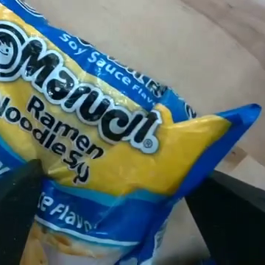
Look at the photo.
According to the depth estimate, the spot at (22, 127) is 9 cm from the camera.
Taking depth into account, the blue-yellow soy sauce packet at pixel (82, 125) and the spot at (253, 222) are 6 cm apart.
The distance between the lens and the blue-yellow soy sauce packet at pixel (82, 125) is 8 cm.
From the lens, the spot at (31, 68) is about 8 cm away.
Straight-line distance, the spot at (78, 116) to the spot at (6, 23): 4 cm.
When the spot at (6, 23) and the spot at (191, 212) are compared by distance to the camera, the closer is the spot at (6, 23).
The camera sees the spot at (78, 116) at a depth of 8 cm.
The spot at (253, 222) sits 7 cm from the camera.
